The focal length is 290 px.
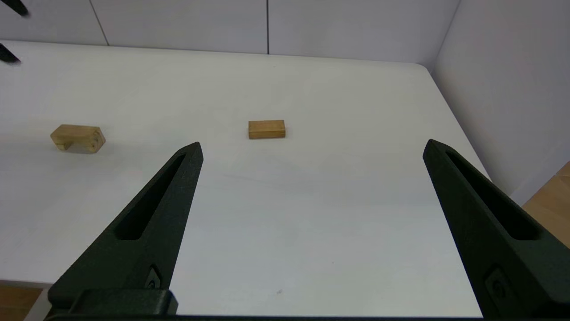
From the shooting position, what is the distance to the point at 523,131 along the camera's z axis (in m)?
0.393

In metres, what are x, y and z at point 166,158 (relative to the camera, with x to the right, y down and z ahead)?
(-0.171, -0.004, 0.414)

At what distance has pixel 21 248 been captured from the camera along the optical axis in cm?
31.6

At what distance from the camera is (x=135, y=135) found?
0.457 meters

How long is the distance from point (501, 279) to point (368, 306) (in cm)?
22.9

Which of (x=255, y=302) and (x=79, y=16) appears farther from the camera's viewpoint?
(x=79, y=16)

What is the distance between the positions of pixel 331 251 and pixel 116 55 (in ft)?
2.195

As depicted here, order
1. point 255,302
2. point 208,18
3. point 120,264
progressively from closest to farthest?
point 120,264 < point 255,302 < point 208,18

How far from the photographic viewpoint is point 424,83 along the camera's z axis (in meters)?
0.589

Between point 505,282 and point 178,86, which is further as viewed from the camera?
point 178,86

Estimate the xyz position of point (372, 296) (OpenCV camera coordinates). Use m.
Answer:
(0.085, 0.133, 0.282)

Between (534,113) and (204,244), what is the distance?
0.452 metres

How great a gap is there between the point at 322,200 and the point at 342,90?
277mm

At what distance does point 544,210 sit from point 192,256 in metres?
0.490

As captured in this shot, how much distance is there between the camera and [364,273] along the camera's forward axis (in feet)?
0.982

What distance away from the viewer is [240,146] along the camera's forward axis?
1.443 feet

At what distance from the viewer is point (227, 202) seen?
0.364 meters

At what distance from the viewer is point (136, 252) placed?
0.231 ft

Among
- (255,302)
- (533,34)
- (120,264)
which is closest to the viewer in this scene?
(120,264)

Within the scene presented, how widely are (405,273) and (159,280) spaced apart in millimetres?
286

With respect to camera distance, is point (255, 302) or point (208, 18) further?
point (208, 18)

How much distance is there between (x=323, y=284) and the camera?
29.1cm

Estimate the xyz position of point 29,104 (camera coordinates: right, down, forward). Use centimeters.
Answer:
(-46.4, -10.5, 51.9)
